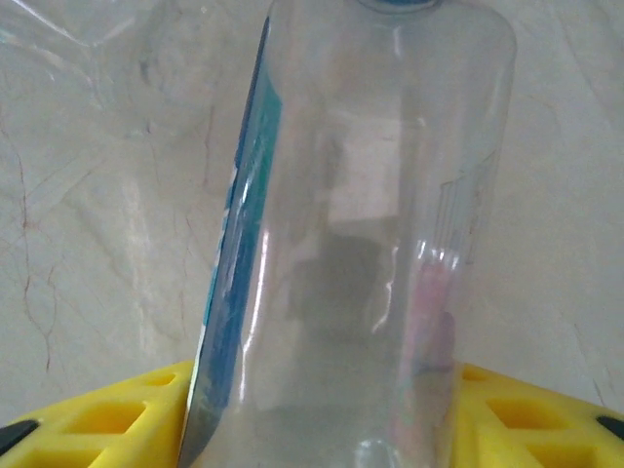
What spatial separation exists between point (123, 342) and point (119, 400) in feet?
0.213

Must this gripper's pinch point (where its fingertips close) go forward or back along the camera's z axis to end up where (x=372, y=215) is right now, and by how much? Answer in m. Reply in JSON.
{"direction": "forward", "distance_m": 0.025}

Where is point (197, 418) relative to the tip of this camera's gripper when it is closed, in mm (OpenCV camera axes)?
(-24, 2, -16)

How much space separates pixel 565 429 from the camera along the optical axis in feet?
0.199

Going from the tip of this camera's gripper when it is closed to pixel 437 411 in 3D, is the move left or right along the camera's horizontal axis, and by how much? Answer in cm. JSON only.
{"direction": "right", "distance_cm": 2.5}

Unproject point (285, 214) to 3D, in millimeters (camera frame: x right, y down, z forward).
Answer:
(-7, -6, 119)

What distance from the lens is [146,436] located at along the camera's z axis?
59 mm

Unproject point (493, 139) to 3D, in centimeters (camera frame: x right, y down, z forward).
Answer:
(6.1, -3.1, 12.4)

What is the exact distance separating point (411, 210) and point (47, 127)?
131mm

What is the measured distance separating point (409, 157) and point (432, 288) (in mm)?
41

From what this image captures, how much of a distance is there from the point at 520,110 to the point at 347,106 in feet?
0.186

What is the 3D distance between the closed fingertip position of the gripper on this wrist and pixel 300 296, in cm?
2.8

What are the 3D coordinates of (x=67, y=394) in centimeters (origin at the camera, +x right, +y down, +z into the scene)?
(-8.2, 5.4, 12.9)

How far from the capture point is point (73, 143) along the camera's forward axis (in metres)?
0.135

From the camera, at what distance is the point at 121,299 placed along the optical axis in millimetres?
130

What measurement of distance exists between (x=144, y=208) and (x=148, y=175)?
0.038ft

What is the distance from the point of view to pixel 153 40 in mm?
136

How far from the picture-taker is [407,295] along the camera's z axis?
0.383 feet

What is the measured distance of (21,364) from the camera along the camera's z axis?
0.131 metres

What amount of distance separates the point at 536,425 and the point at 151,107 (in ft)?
0.461

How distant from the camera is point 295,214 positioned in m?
0.119

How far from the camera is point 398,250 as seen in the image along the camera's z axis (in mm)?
118
